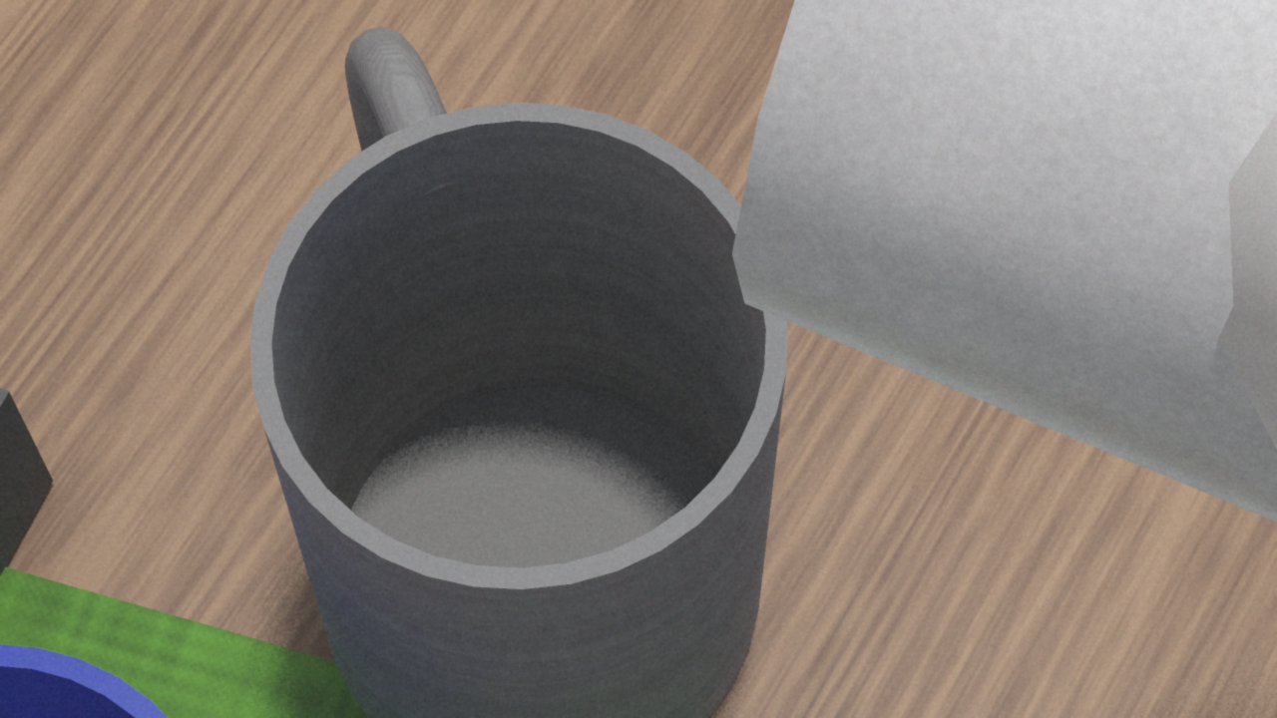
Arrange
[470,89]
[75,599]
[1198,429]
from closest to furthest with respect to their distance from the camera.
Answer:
[1198,429], [75,599], [470,89]

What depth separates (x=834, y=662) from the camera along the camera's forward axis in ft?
1.539

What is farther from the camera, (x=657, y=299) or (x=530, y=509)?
(x=530, y=509)

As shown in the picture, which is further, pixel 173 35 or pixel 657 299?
pixel 173 35

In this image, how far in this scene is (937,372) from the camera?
23.1 centimetres

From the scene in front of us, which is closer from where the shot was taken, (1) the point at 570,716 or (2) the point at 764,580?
(1) the point at 570,716

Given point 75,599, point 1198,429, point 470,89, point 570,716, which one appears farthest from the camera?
point 470,89

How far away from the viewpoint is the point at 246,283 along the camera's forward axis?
0.498 metres

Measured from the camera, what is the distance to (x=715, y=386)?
44.6cm

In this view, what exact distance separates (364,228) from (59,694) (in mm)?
80

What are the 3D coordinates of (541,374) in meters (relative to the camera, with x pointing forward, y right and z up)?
(0.480, -0.017, -0.003)

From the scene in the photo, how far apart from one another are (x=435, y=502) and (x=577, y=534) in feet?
0.081

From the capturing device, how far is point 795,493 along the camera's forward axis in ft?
1.581

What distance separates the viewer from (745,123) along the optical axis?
51.2 cm

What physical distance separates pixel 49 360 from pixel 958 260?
30.8cm

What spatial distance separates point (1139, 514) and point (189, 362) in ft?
0.545

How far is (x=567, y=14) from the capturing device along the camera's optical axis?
1.712 ft

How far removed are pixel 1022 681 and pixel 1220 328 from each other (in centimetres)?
27.0

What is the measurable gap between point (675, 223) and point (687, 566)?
54 mm

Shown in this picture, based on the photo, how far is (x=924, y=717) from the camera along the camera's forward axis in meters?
0.465

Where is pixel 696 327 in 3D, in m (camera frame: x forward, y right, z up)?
(0.436, 0.009, 0.005)

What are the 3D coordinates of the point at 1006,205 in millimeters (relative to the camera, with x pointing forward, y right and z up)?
(205, 27, 11)

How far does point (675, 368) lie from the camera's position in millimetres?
457
